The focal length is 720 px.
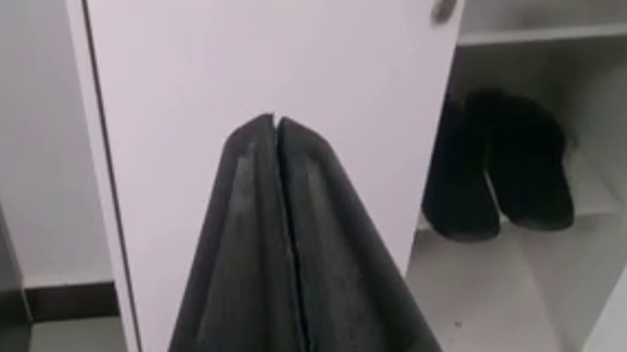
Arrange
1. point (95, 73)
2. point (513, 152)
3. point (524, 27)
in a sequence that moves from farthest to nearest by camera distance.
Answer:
point (513, 152) > point (524, 27) > point (95, 73)

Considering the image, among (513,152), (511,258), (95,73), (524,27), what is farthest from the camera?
(511,258)

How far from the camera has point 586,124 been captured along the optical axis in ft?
2.78

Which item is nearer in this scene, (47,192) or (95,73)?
(95,73)

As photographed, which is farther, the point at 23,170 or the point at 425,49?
the point at 23,170

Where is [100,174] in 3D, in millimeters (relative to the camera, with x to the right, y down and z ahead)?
(-167, -1, 541)

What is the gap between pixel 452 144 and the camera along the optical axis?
81.0cm

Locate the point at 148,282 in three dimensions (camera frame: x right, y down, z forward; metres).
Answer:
(-0.152, 0.098, 0.642)

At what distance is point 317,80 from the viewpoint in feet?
1.74

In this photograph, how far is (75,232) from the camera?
0.97m

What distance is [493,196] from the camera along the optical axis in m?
0.77

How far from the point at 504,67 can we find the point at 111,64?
22.54 inches

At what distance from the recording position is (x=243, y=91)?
52.2 centimetres

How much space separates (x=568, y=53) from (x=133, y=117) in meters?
0.56

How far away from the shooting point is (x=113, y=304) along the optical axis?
1.06 metres

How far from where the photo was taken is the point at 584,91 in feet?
2.77

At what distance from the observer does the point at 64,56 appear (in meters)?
0.79

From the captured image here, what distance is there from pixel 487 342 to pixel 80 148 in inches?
22.11

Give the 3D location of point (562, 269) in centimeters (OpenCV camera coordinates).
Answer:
(29.6, 11.3, 90.6)

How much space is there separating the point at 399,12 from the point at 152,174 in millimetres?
224

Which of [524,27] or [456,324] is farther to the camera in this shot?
[456,324]

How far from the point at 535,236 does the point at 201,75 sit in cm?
61.7

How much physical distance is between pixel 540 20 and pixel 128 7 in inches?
14.05
